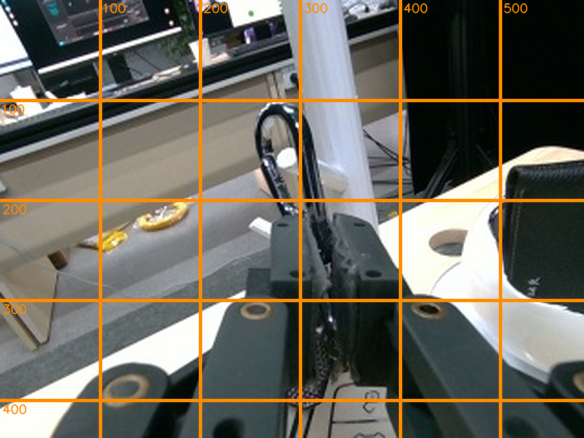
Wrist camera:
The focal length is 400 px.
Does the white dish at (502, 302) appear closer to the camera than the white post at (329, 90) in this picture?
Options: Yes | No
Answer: No
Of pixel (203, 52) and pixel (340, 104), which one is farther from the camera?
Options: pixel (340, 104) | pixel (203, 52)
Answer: pixel (203, 52)
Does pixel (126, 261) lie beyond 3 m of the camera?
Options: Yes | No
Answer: No
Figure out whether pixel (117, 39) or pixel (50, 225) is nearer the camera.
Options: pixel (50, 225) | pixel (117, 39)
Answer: pixel (50, 225)
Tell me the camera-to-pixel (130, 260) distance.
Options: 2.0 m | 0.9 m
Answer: 2.0 m
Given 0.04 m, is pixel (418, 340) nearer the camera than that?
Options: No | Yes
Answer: No
